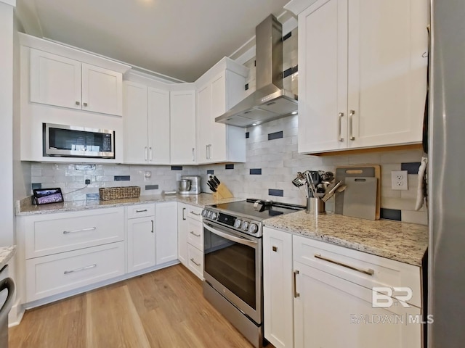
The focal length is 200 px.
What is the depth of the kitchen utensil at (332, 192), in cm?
150.6
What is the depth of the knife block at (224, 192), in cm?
262.9
